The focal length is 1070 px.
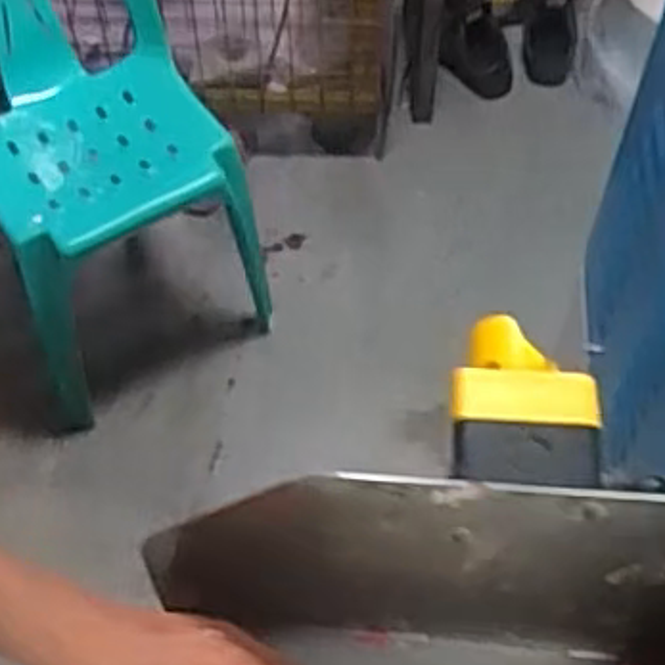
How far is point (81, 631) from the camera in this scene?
0.531m

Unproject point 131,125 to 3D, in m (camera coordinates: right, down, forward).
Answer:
(-0.324, -0.334, 1.706)

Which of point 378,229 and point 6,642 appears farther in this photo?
point 378,229

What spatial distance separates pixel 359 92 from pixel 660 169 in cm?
121.4

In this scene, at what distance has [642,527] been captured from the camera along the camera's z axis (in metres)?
0.533

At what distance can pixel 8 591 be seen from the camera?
0.527 metres

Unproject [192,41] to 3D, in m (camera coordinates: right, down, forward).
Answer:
(-0.282, -0.589, 2.138)

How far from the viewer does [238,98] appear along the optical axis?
7.054 feet

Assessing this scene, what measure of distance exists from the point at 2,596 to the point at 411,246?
160.6 centimetres

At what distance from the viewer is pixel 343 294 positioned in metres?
2.052

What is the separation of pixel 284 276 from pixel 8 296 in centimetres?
52.6

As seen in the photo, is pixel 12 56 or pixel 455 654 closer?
pixel 455 654

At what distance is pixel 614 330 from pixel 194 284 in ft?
4.067

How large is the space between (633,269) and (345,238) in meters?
1.152

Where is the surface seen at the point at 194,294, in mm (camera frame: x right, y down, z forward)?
(-272, -76, 2104)

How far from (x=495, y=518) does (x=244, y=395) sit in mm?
1414

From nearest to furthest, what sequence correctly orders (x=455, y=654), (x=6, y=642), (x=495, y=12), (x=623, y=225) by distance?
(x=6, y=642) → (x=455, y=654) → (x=623, y=225) → (x=495, y=12)

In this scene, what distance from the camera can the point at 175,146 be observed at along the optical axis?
168.3cm

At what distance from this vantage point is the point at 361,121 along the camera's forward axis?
6.972 ft

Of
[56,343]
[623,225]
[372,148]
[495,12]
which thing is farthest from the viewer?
[495,12]

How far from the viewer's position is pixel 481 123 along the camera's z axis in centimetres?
227.3

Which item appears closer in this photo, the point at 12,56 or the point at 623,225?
the point at 623,225

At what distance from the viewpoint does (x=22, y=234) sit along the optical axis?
62.44 inches
